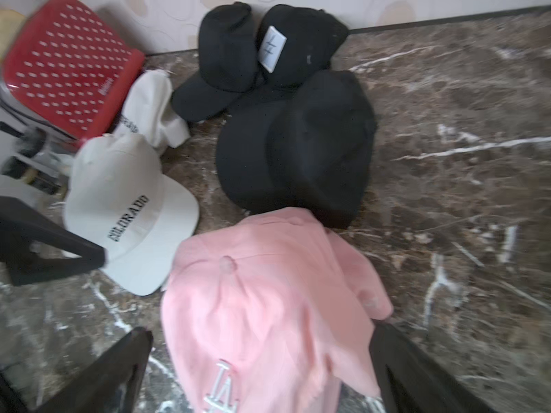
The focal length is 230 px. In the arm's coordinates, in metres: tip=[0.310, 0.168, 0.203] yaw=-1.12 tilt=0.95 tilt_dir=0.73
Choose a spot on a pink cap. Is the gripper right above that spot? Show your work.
Pink cap: at (273, 297)
Going straight down, the gripper lands at: (306, 329)
Gap right in the picture: about -0.025 m
Gap up in the picture: about 0.021 m
Picture right, in the arm's axes = (cos(yaw), sin(yaw)) = (cos(-1.12), sin(-1.12)) = (0.436, -0.900)
Picture up, in the arm's axes = (-sin(yaw), cos(yaw)) = (0.900, 0.436)
Move = gap right * picture right + gap up * picture up = -0.025 * (0.436, -0.900) + 0.021 * (0.900, 0.436) = (0.008, 0.032) m
Target = tip + move = (0.310, 0.168) + (0.008, 0.032) = (0.318, 0.200) m
Distance to move = sqrt(0.008^2 + 0.032^2) = 0.033 m
Lined up (within 0.02 m)? 0.033 >= 0.02, so no
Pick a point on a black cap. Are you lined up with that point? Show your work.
Black cap: at (294, 148)
Going straight down, the gripper lands at: (306, 329)
Gap right in the picture: about -0.005 m
Gap up in the picture: about 0.167 m
Picture right, in the arm's axes = (cos(yaw), sin(yaw)) = (cos(-1.12), sin(-1.12)) = (0.436, -0.900)
Picture up, in the arm's axes = (-sin(yaw), cos(yaw)) = (0.900, 0.436)
Move = gap right * picture right + gap up * picture up = -0.005 * (0.436, -0.900) + 0.167 * (0.900, 0.436) = (0.148, 0.077) m
Target = tip + move = (0.310, 0.168) + (0.148, 0.077) = (0.458, 0.245) m
Distance to move = sqrt(0.148^2 + 0.077^2) = 0.167 m
Lined up (within 0.02 m)? 0.167 >= 0.02, so no
